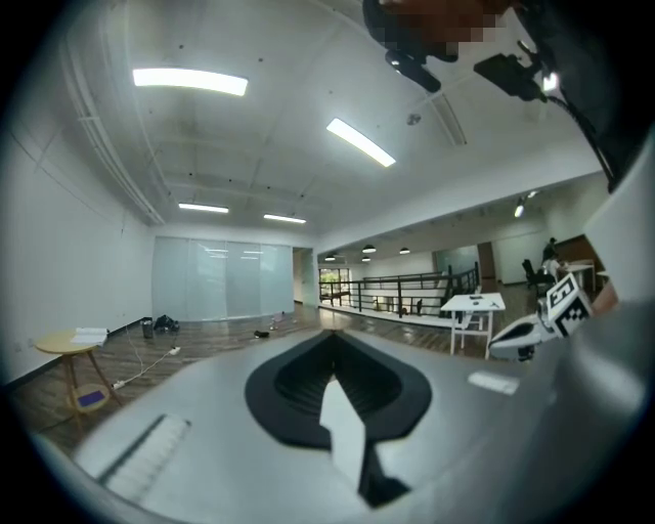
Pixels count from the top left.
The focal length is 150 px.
Of the spot at pixel (227, 233) and the spot at pixel (300, 242), the one farther from the camera is the spot at pixel (300, 242).
Of the spot at pixel (452, 141) and the spot at pixel (295, 234), the more distant from the viewpoint is the spot at pixel (295, 234).
The Euclidean distance from the spot at pixel (452, 141) to the spot at pixel (227, 233) measures 559 cm.
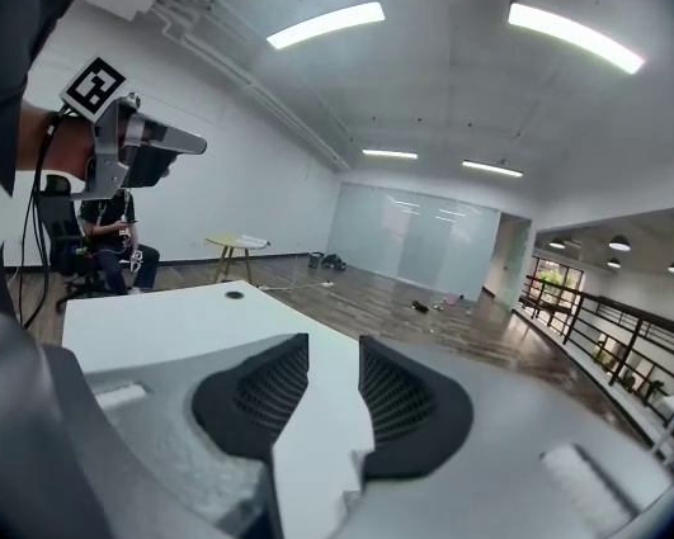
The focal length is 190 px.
Of the spot at pixel (269, 86) and the spot at pixel (316, 128), the one farther from the camera is the spot at pixel (316, 128).
Of the spot at pixel (329, 183) and the spot at pixel (254, 285), the more distant from the viewpoint is the spot at pixel (329, 183).
The Euclidean distance from the spot at pixel (329, 183) to the spot at pixel (316, 128) measures 146 cm.
